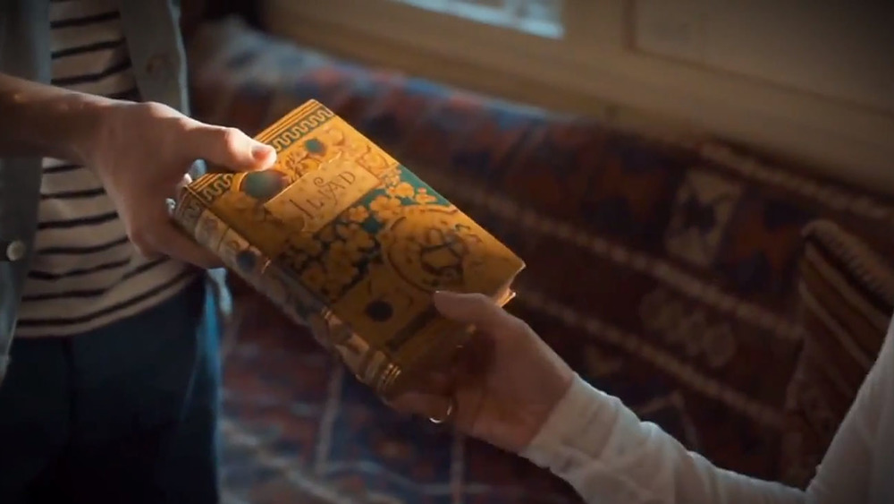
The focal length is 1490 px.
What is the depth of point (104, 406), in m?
1.15
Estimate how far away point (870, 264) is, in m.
1.30
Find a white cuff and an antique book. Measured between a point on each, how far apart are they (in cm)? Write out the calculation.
White cuff: at (568, 429), depth ~ 101.3 cm
Antique book: at (348, 246), depth ~ 95.0 cm
Difference across the image ~ 19.1 cm
Depth difference = 101.3 - 95.0 = 6.3 cm
Straight-line distance = sqrt(difference across the image**2 + depth difference**2) = sqrt(19.1**2 + 6.3**2) = 20.1 cm
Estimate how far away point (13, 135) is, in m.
1.00
